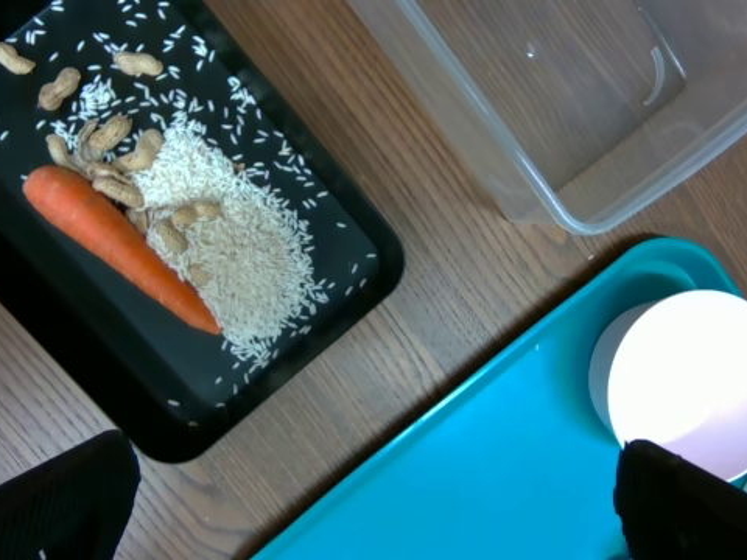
how far left-right is the black tray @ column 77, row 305 relative to the hand
Give it in centimetres. No need to be exact. Return JSON. Positive means left.
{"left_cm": 18}
left or right of the gripper, the cup @ column 690, row 374? Return JSON.
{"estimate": "right"}
How far forward is the cup @ column 690, row 374, measured from the fingertips along where the gripper points? Give it in centimetres. No need to be exact. Return JSON.
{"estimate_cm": 20}
From fingertips to the carrot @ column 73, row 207, what's the distance? Give it in centimetres. No need to be exact. Return JSON.
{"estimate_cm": 26}
What's the distance to the black tray from the camera position? Give it in centimetres. No need to be exact. Return JSON.
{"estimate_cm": 31}
